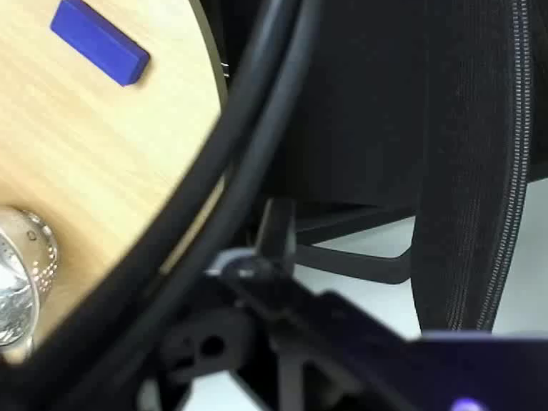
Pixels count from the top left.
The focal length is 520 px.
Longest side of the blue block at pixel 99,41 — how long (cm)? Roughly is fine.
13 centimetres.

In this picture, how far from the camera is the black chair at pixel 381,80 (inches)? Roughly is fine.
It's about 35 inches away.

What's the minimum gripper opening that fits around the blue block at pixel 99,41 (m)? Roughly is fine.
About 0.06 metres, judging by the image.

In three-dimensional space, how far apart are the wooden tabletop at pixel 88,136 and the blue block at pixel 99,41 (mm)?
It's about 155 millimetres.

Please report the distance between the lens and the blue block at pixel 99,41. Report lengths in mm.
Maybe 668 millimetres.

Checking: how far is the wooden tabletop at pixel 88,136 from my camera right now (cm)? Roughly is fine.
75 centimetres, roughly.

